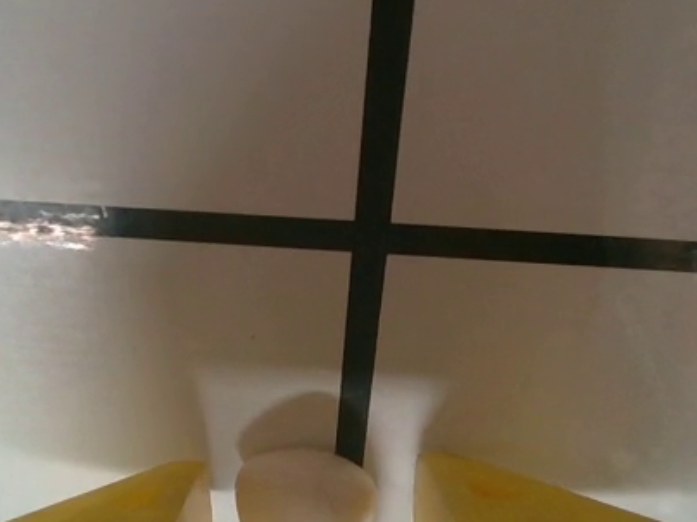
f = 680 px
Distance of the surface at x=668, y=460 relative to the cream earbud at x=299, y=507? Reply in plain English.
It's about 49 mm.
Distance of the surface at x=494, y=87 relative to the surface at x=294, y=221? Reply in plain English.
It's about 25 mm.
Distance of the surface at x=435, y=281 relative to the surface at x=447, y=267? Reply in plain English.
It's about 2 mm.
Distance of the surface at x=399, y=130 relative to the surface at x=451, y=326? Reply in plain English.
It's about 26 mm.
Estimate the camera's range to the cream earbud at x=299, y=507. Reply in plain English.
Around 85 mm.
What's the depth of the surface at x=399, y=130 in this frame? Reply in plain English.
70 mm from the camera.
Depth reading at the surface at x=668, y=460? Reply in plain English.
The surface at x=668, y=460 sits about 94 mm away.
